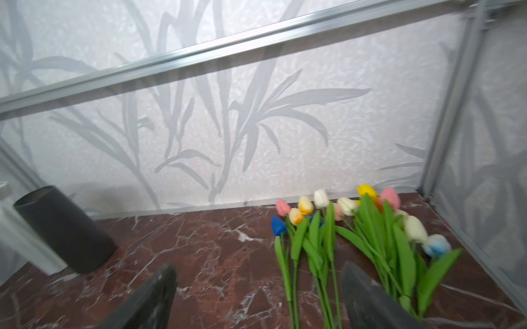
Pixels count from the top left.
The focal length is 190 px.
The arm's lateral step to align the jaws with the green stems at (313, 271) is 0.11 m to the right.
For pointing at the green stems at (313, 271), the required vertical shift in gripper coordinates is down.
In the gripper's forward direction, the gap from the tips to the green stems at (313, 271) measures 0.17 m.
